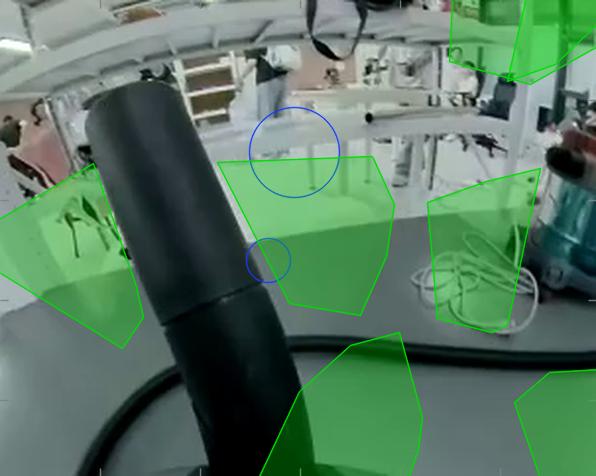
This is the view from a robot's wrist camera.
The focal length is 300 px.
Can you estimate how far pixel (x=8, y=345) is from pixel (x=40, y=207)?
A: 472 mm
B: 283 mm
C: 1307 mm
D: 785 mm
A: 472 mm
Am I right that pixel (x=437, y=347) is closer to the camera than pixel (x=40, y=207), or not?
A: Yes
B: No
A: Yes
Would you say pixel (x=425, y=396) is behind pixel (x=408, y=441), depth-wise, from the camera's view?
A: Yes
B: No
A: Yes
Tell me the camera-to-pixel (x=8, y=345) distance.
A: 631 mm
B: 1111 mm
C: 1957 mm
A: 631 mm
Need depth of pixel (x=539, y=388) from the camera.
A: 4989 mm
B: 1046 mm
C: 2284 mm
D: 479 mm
D: 479 mm
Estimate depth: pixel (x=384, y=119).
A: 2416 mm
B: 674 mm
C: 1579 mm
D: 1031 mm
D: 1031 mm
